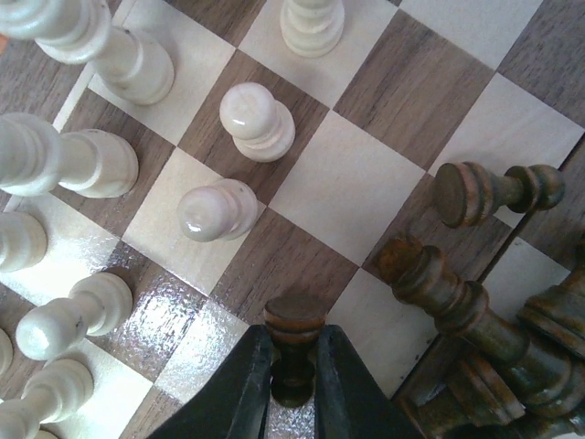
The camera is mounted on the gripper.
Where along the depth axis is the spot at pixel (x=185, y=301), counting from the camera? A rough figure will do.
Looks like 0.10 m.

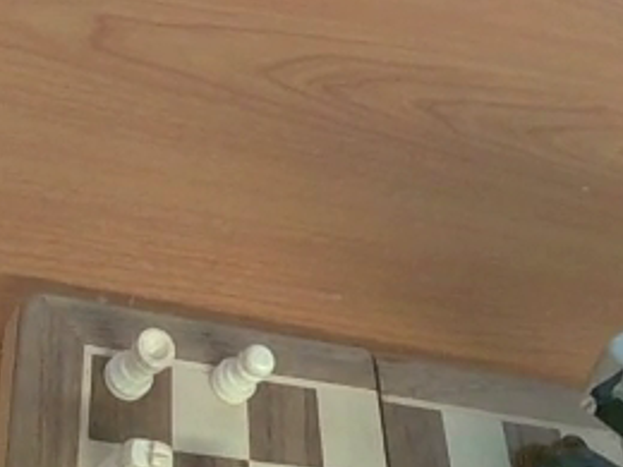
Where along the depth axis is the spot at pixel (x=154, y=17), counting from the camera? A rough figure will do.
Looks like 0.46 m.

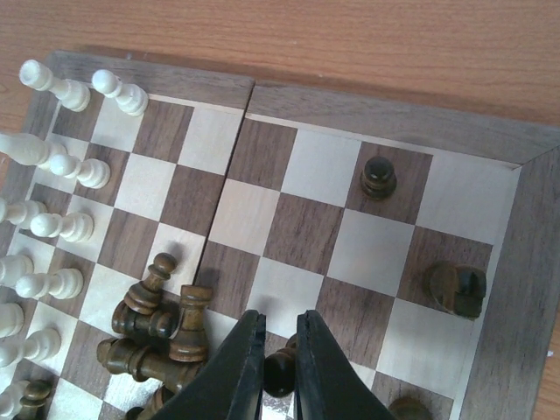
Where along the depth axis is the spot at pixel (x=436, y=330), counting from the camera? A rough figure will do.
Looks like 0.13 m.

